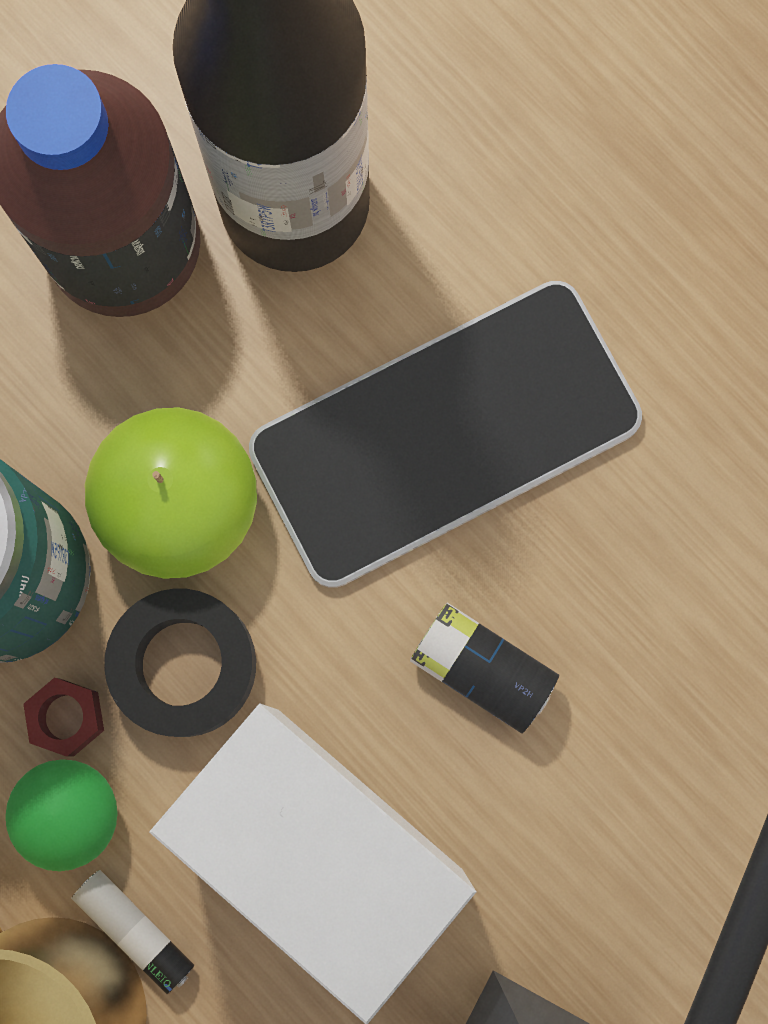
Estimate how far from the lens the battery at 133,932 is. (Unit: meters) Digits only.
0.566
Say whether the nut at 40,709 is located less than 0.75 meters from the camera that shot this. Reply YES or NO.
YES
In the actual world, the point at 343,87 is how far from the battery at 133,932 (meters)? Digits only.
0.306
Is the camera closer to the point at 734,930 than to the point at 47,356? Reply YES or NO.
YES
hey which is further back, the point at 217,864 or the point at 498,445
point at 498,445
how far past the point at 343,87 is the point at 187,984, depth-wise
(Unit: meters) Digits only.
0.099
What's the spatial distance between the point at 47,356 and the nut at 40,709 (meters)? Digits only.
0.138
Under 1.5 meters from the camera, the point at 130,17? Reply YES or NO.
YES
